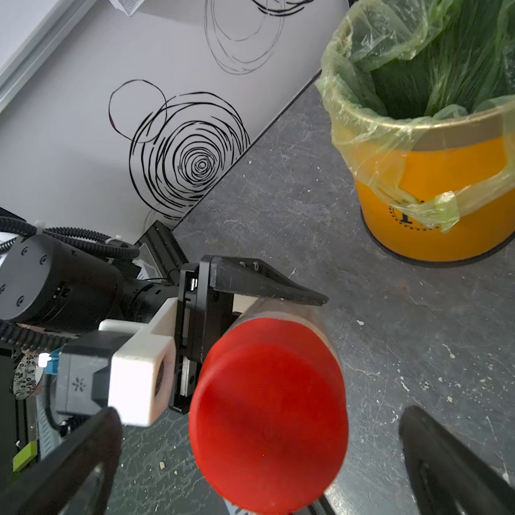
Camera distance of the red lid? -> 4.4 inches from the camera.
